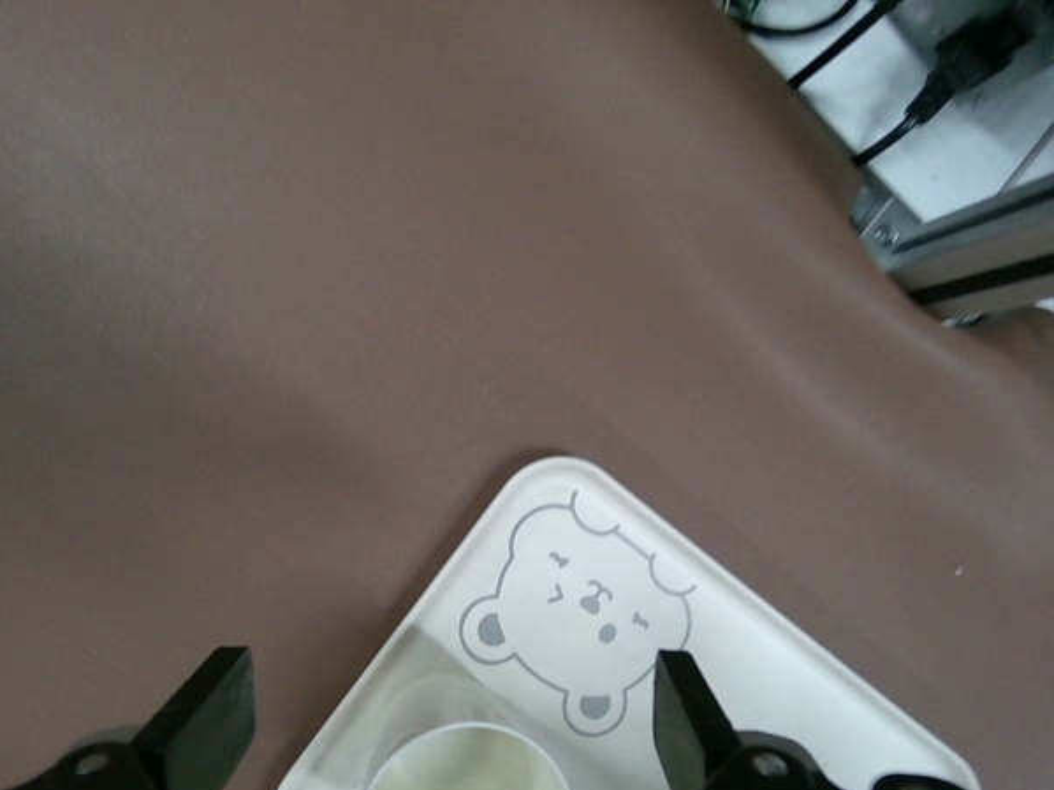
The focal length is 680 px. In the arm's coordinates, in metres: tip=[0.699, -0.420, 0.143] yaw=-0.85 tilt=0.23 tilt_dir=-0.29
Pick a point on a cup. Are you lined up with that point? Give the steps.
Cup: pixel (458, 775)
Spot straight below the gripper: (410, 580)
Gap right in the picture: about 0.020 m
Gap up in the picture: about -0.088 m
Picture right, in the arm's axes = (cos(yaw), sin(yaw)) = (cos(-0.85), sin(-0.85)) = (0.660, -0.751)
Picture up, in the arm's axes = (-sin(yaw), cos(yaw)) = (0.751, 0.660)
Move = gap right * picture right + gap up * picture up = 0.020 * (0.660, -0.751) + (-0.088) * (0.751, 0.660) = (-0.053, -0.073) m
Goal = tip + move = (0.699, -0.420) + (-0.053, -0.073) = (0.646, -0.493) m
Distance to move = sqrt((-0.053)^2 + (-0.073)^2) = 0.090 m
Lined up (within 0.02 m)? 0.090 >= 0.02, so no
